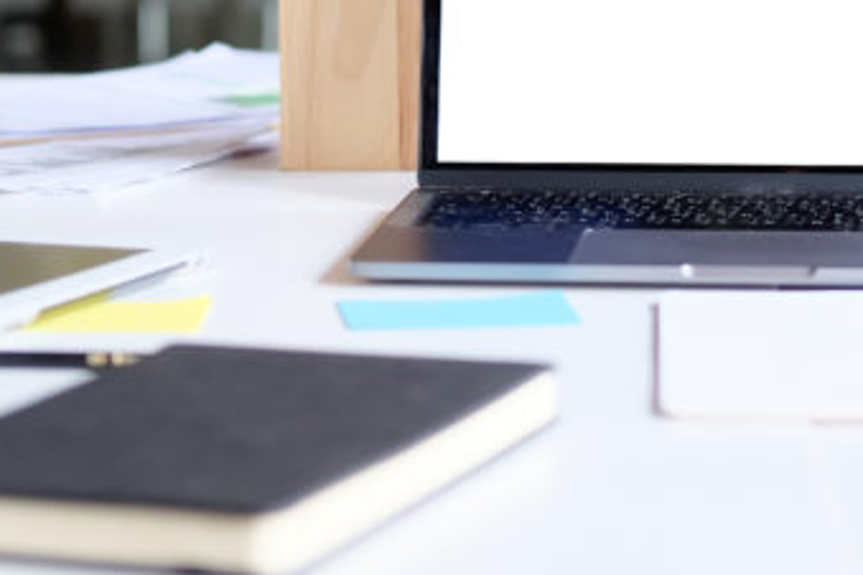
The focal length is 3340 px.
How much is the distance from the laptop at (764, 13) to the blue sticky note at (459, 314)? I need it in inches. Straight line: 11.2 in.
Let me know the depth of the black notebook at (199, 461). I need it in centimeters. It's roughly 102.0 cm from the lens.
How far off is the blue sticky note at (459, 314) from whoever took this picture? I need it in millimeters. Estimated at 1275 mm.
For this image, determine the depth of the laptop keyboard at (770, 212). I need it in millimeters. Approximately 1426 mm.
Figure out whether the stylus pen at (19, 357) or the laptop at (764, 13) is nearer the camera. The stylus pen is closest.
